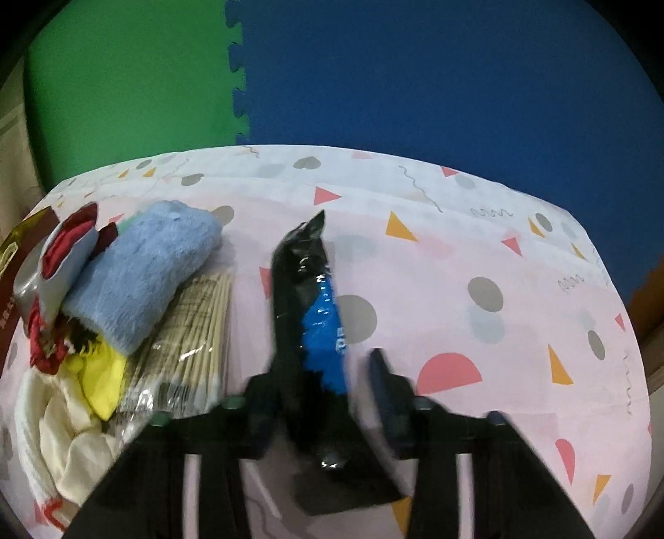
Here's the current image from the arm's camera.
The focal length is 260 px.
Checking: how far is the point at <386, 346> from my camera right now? Roughly 13.2 cm.
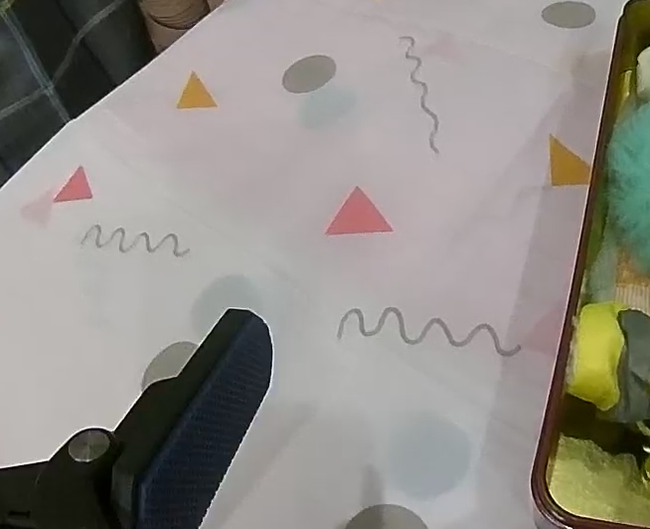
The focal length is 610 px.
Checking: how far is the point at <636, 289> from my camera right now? Roughly 18.8 cm.
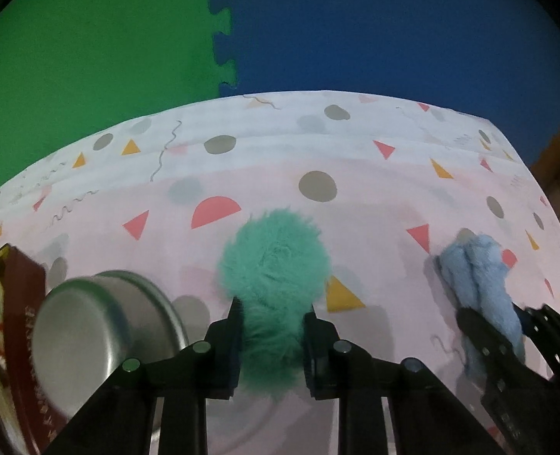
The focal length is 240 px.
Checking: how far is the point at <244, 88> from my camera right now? Roughly 27.5 cm.
